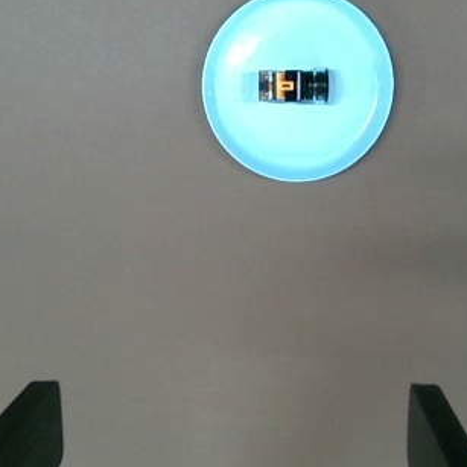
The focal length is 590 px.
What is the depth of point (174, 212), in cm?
61.9
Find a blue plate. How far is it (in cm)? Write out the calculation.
Pixel: (289, 28)
Edge pixels: (203, 85), (393, 85)
Size in pixels = 393 - 203 = 190 px
Actual size ≈ 18.5 cm
Distance from the camera = focal length * actual size / size in pixels = 590 * 18.5 / 190 = 57.4 cm
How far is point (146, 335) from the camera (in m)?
0.646
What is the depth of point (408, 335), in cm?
62.8
